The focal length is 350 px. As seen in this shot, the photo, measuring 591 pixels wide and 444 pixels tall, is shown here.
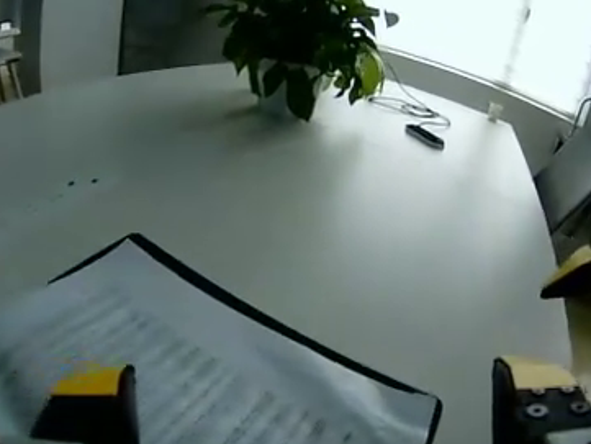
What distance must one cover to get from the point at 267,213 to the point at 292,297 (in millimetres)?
132

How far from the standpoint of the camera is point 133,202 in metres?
0.370

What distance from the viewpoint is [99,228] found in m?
0.320

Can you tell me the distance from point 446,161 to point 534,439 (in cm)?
70.3

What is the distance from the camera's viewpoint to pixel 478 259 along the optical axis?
1.264 ft

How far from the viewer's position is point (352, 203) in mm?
449

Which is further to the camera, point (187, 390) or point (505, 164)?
point (505, 164)

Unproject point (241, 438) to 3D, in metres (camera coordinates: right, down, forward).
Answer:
(-0.033, 0.127, 0.172)

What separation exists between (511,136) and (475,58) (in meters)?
0.981

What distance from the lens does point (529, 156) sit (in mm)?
1814

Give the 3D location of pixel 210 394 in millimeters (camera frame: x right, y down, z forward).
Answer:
(-55, 109, 195)

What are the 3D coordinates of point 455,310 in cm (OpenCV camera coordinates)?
(15.6, 8.8, 30.5)

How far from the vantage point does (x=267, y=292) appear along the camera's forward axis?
0.293 m

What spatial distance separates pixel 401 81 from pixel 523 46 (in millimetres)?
862

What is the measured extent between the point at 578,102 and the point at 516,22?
654 mm

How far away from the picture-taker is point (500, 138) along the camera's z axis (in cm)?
106.5

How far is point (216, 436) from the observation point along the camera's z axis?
0.170 meters

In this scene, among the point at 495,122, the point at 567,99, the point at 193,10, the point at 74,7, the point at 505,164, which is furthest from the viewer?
the point at 193,10

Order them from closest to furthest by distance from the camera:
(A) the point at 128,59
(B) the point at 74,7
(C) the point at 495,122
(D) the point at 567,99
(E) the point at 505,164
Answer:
(E) the point at 505,164
(C) the point at 495,122
(D) the point at 567,99
(B) the point at 74,7
(A) the point at 128,59

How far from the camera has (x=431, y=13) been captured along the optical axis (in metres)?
1.794

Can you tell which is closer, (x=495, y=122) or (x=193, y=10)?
(x=495, y=122)

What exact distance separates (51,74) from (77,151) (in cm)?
229.7

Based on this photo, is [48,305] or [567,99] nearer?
[48,305]
